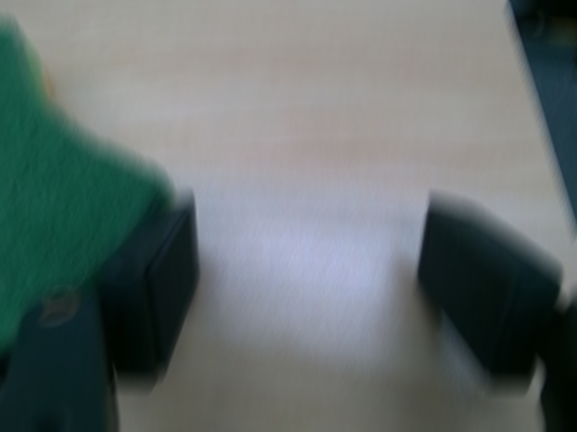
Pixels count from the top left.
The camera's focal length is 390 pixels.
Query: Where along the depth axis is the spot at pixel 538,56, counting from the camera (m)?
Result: 1.376
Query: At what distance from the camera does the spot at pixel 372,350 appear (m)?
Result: 0.103
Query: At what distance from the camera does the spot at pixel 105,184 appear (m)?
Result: 0.090
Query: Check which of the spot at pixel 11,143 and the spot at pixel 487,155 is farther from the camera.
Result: spot at pixel 487,155
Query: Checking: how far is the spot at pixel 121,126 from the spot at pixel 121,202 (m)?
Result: 0.054
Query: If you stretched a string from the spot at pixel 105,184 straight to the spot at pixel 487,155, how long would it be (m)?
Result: 0.118
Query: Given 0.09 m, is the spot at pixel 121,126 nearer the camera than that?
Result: no
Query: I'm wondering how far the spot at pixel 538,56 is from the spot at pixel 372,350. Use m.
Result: 1.637
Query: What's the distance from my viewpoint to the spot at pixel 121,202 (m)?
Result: 0.089
